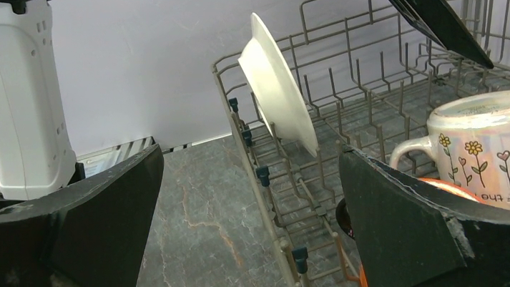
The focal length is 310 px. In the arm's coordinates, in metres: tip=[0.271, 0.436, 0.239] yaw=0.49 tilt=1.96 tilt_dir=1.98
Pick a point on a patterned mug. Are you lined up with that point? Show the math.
Patterned mug: at (489, 144)
Going straight down, the gripper lands at: (272, 240)
Gap right in the picture ≈ 0.163 m
Gap up in the picture ≈ 0.063 m
Picture right, in the arm's axes = (cos(yaw), sin(yaw)) = (cos(0.49), sin(0.49)) = (0.882, 0.471)
Picture up, in the arm's axes = (-sin(yaw), cos(yaw)) = (-0.471, 0.882)
Move = gap right * picture right + gap up * picture up = 0.163 * (0.882, 0.471) + 0.063 * (-0.471, 0.882) = (0.114, 0.132) m
Goal = tip + move = (0.271, 0.436) + (0.114, 0.132) = (0.385, 0.568) m
Distance to move = sqrt(0.114^2 + 0.132^2) = 0.174 m
Lined up (within 0.02 m)? 0.174 >= 0.02, so no
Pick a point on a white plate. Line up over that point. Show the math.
White plate: at (280, 106)
Going straight down, the gripper lands at: (272, 240)
Gap right in the picture ≈ 0.018 m
Gap up in the picture ≈ 0.190 m
Picture right, in the arm's axes = (cos(yaw), sin(yaw)) = (cos(0.49), sin(0.49)) = (0.882, 0.471)
Picture up, in the arm's axes = (-sin(yaw), cos(yaw)) = (-0.471, 0.882)
Move = gap right * picture right + gap up * picture up = 0.018 * (0.882, 0.471) + 0.190 * (-0.471, 0.882) = (-0.074, 0.176) m
Goal = tip + move = (0.271, 0.436) + (-0.074, 0.176) = (0.197, 0.612) m
Distance to move = sqrt((-0.074)^2 + 0.176^2) = 0.191 m
Already lined up (within 0.02 m)? 0.191 >= 0.02, so no
